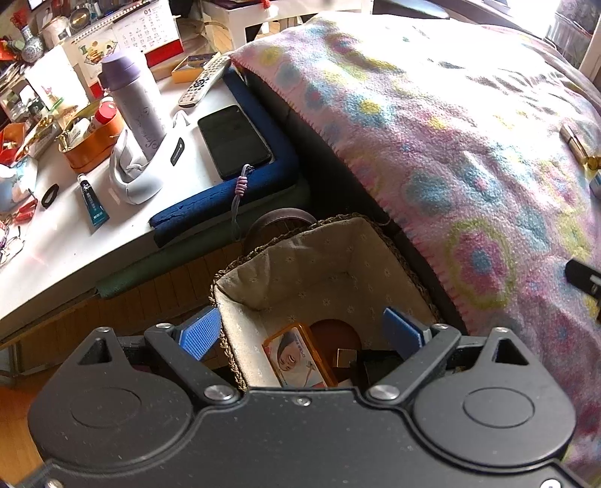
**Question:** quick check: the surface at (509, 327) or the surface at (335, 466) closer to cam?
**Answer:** surface at (335, 466)

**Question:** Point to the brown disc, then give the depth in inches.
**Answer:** (334, 332), 12.1 inches

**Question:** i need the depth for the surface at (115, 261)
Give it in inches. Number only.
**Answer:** 12.9

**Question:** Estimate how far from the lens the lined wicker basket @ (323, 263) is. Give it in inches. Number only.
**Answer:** 12.4

